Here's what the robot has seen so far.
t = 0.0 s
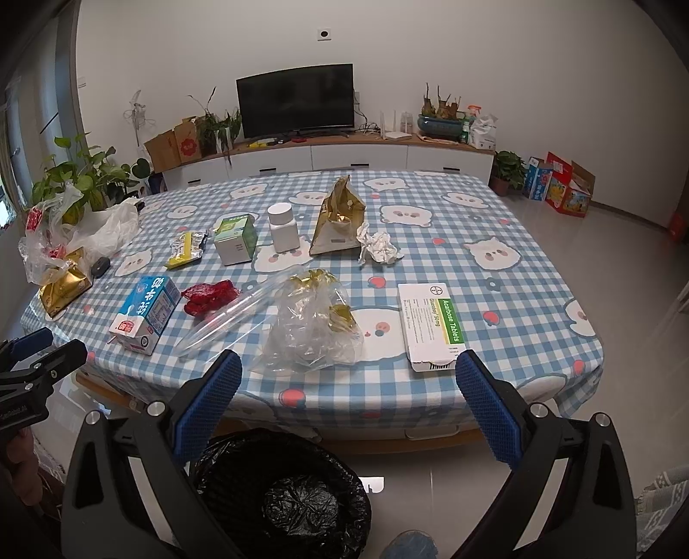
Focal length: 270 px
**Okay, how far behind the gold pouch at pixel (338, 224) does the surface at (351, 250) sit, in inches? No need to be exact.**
Looks like 2 inches.

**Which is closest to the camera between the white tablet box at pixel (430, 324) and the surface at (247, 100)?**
The closer one is the white tablet box at pixel (430, 324).

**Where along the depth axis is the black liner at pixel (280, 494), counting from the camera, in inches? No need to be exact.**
Its depth is about 18 inches.

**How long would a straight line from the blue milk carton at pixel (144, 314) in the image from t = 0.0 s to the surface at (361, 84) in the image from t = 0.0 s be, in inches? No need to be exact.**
About 66 inches apart.

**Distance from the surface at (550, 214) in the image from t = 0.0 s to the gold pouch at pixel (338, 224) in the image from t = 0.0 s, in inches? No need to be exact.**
Just about 77 inches.

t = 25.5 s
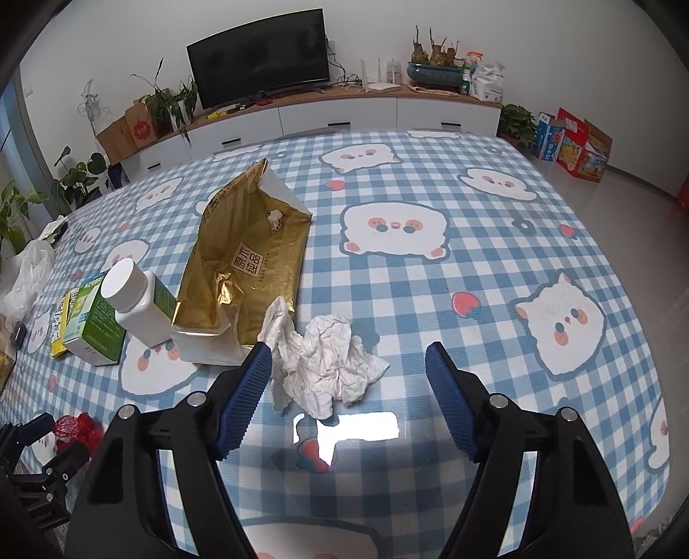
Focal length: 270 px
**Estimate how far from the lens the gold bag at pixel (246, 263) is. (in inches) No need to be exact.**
Approximately 7 inches.

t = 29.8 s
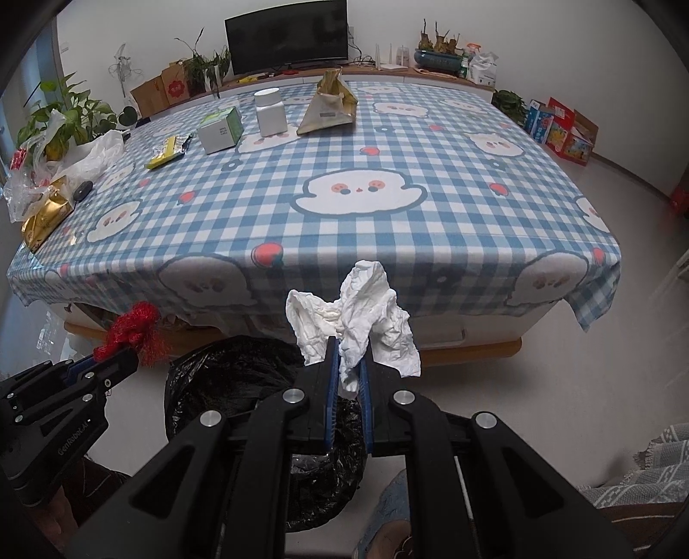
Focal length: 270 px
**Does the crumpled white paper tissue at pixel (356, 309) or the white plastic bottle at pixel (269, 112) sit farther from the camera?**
The white plastic bottle.

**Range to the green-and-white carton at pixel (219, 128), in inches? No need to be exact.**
Its depth is about 12 inches.

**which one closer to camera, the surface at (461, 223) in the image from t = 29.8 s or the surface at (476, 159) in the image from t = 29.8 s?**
That would be the surface at (461, 223) in the image from t = 29.8 s.

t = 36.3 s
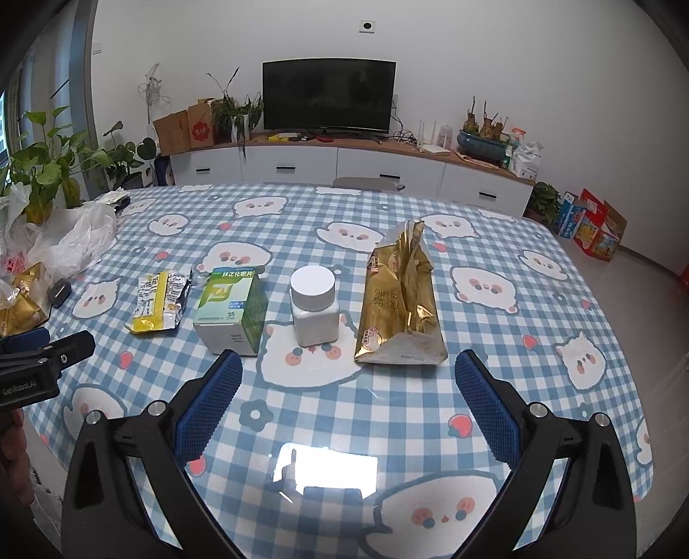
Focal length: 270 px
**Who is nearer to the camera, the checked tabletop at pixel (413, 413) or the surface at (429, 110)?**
The checked tabletop at pixel (413, 413), by the look of it.

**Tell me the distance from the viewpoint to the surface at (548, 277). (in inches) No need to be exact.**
The surface at (548, 277) sits about 14 inches away.

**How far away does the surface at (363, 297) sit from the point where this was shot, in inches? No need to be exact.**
Around 12 inches.

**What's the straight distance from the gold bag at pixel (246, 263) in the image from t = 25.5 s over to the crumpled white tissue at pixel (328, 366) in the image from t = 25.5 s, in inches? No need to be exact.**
4 inches

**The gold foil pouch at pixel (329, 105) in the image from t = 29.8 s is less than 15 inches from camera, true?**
Yes

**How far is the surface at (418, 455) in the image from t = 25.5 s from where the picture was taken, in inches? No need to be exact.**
5 inches, roughly.

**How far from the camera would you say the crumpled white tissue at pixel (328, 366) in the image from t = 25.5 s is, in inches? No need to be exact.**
I'd say 6 inches.

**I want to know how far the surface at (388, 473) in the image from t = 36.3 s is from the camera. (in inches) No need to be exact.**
6 inches.

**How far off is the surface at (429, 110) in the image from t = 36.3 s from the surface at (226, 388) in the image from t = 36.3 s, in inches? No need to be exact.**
My estimate is 64 inches.

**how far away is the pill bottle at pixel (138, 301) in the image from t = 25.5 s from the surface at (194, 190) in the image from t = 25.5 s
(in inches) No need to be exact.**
I get 10 inches.

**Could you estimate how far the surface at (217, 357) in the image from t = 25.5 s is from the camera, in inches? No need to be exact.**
Somewhere near 5 inches.

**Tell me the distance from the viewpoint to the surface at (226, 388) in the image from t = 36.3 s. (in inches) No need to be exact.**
Somewhere near 4 inches.

